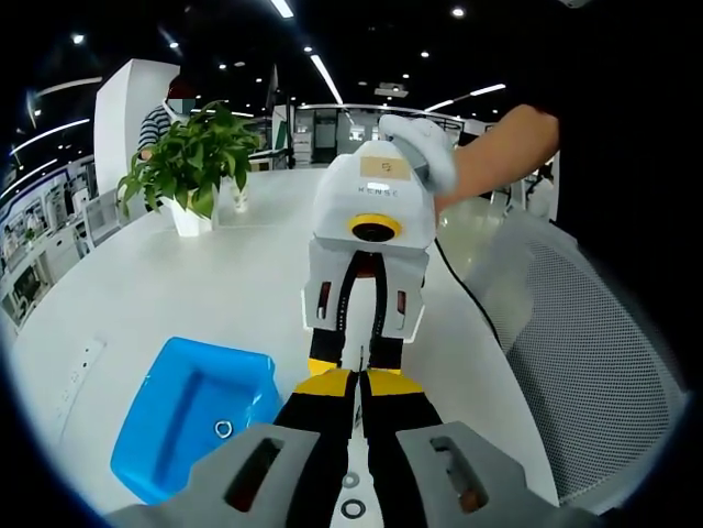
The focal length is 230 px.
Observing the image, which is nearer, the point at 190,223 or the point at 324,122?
the point at 190,223

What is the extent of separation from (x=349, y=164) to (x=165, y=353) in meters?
0.23

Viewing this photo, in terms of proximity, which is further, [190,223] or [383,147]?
[190,223]

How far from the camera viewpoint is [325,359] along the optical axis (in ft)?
0.49

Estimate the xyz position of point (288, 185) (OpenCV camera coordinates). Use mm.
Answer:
(-324, -380, 1039)

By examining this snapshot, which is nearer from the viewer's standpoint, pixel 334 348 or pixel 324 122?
pixel 334 348

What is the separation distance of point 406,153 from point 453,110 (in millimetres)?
6762

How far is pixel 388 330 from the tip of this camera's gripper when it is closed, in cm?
4.4

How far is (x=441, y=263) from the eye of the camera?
0.43 metres

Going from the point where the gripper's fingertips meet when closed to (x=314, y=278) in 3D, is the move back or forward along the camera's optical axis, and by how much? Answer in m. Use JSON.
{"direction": "forward", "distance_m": 0.049}

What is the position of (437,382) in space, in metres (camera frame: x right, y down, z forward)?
(0.086, 0.123, 0.210)

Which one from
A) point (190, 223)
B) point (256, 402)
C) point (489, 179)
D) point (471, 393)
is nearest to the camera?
point (256, 402)

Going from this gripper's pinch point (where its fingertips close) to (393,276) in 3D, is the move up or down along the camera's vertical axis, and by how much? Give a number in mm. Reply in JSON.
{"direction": "up", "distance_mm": 50}

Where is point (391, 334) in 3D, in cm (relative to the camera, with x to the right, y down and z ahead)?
(2.5, 4.8, 15.3)

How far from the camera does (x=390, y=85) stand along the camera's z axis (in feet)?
13.88

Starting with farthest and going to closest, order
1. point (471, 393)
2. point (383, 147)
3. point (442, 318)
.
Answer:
point (442, 318)
point (471, 393)
point (383, 147)

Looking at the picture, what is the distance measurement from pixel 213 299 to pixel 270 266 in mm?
123

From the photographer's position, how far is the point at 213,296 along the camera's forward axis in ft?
1.03

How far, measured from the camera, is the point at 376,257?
16.8 cm

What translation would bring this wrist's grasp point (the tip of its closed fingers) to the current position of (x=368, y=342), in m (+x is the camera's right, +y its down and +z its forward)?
(0.011, 0.033, 0.144)

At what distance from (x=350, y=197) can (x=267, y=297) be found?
26.3 centimetres

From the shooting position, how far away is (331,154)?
5722 millimetres

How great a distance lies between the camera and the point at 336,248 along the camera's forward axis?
0.536 ft

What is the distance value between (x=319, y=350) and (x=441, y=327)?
19.0 centimetres

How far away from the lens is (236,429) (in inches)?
5.85

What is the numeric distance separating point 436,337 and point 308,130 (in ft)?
21.14

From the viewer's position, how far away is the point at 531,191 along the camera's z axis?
171.5 centimetres
